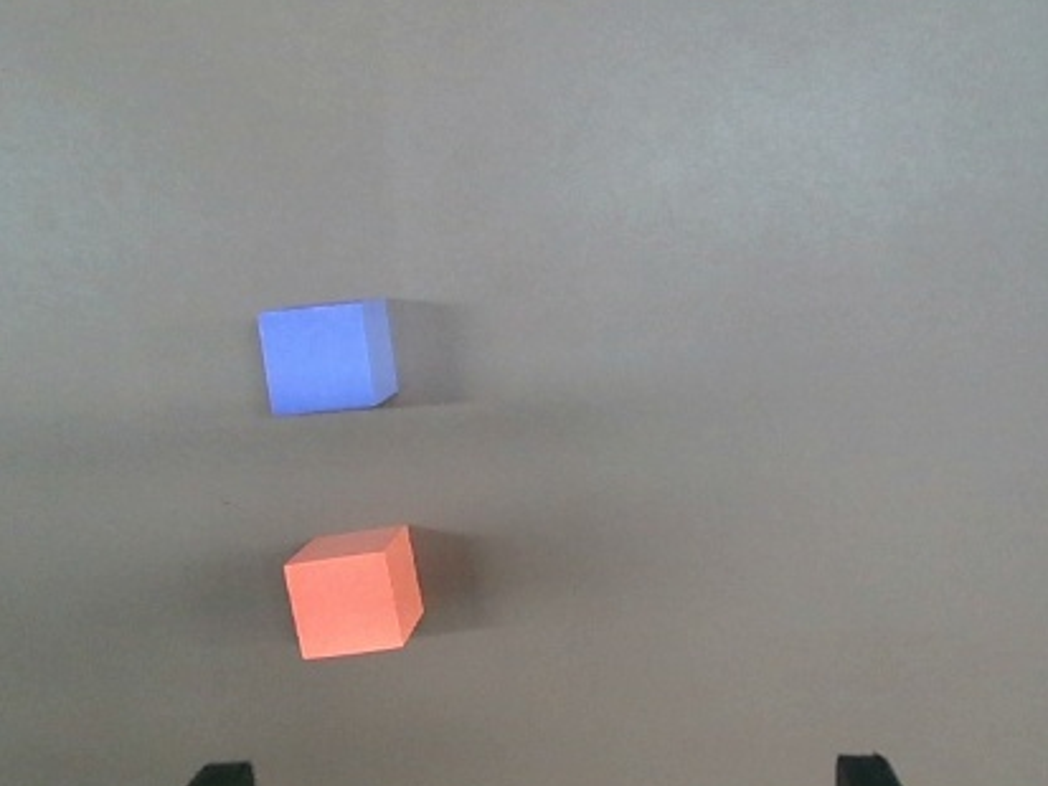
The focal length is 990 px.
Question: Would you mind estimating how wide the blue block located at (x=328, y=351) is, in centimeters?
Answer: 7.2

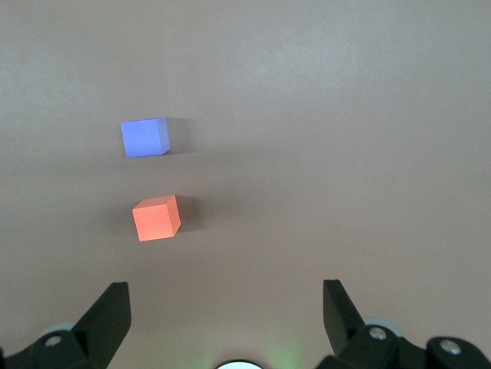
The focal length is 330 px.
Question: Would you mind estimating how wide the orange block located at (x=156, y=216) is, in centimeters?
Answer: 7.7

